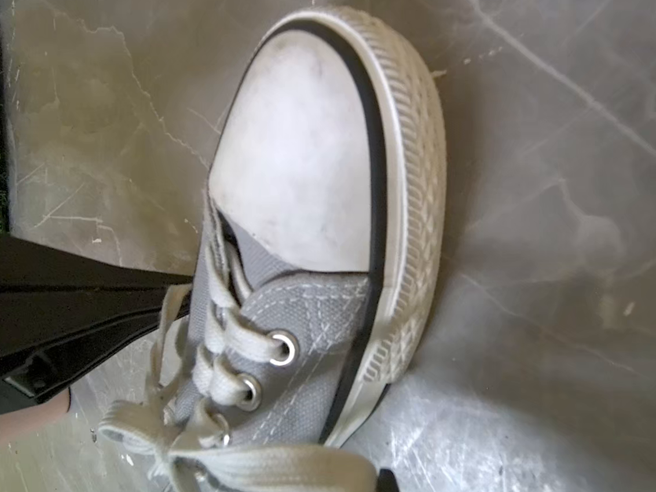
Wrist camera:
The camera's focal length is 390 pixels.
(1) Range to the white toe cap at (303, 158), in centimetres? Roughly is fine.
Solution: 10 cm
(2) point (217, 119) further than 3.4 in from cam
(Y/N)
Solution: Y
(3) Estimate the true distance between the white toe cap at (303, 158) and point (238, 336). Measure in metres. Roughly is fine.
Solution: 0.05 m
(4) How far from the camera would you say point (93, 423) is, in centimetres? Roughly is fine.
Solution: 29 cm
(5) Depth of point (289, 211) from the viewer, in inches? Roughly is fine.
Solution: 4 in
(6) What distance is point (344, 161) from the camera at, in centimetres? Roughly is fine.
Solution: 9 cm
